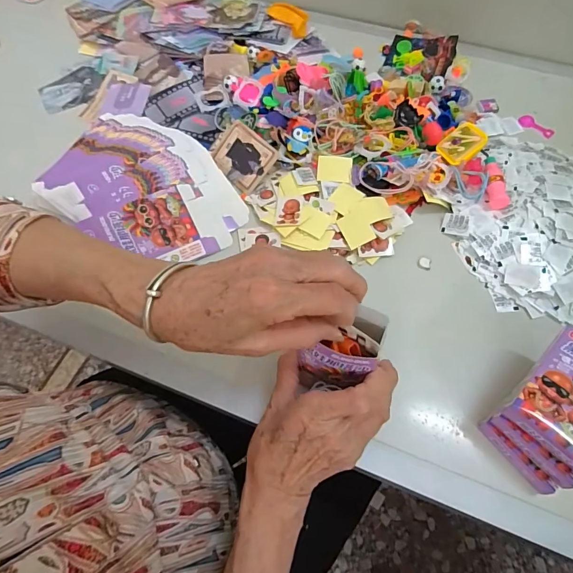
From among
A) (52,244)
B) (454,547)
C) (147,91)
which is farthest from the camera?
(454,547)

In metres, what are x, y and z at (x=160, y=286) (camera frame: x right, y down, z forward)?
(-0.074, 0.000, 0.237)

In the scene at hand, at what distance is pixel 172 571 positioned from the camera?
1.028 feet

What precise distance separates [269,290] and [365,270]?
0.695ft

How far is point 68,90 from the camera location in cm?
56.6

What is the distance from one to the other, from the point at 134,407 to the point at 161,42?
1.672 feet

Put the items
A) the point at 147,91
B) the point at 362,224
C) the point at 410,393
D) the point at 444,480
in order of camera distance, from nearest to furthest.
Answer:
the point at 444,480 → the point at 410,393 → the point at 362,224 → the point at 147,91

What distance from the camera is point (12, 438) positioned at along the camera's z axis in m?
0.25

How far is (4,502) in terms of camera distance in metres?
0.22

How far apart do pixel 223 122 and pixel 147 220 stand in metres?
0.18

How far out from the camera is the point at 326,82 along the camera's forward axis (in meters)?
0.49

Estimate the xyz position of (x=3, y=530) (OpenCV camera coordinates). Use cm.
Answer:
(-14.6, 12.7, 22.0)

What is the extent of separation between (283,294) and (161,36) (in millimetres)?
552

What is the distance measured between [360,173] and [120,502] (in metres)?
0.37

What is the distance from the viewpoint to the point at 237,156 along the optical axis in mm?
468

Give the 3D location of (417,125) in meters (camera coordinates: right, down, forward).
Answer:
(0.161, -0.196, 0.438)

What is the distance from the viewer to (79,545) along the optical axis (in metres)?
0.24

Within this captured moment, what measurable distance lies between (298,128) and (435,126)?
0.16 meters

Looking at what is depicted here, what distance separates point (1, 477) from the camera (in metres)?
0.23

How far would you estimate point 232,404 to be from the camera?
1.161 ft

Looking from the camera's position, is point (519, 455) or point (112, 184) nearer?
point (519, 455)

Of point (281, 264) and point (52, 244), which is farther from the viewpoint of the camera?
point (52, 244)

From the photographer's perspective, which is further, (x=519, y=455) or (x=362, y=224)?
(x=362, y=224)
